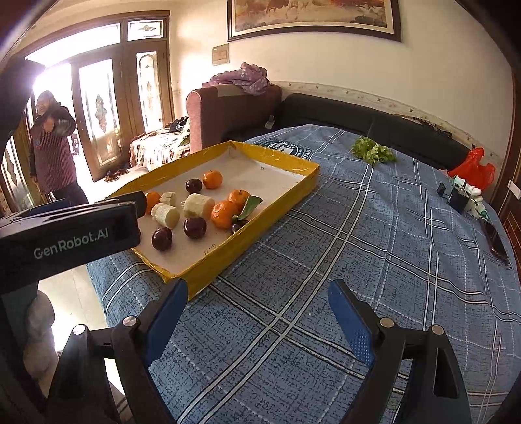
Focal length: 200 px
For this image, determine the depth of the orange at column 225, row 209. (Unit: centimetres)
25.0 cm.

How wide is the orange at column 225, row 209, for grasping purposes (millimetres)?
28 mm.

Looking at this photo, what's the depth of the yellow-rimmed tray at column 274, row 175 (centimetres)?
38.8 cm.

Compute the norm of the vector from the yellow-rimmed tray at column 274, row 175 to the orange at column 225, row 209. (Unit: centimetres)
17.5 cm.

